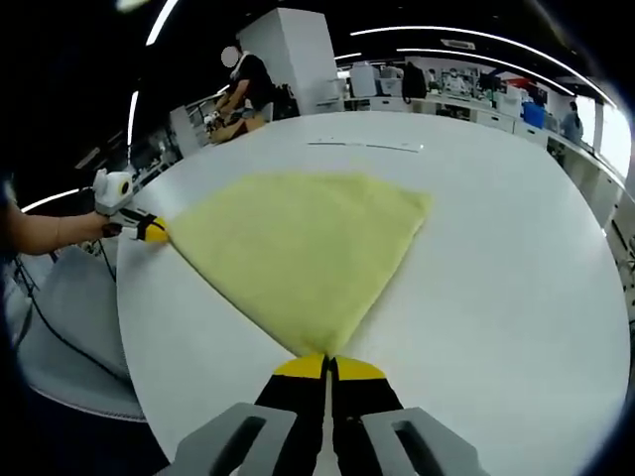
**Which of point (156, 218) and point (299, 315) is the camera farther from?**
Point (156, 218).

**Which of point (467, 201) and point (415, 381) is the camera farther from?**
Point (467, 201).

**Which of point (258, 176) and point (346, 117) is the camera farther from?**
Point (346, 117).

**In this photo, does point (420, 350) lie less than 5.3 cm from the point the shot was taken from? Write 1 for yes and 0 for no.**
0

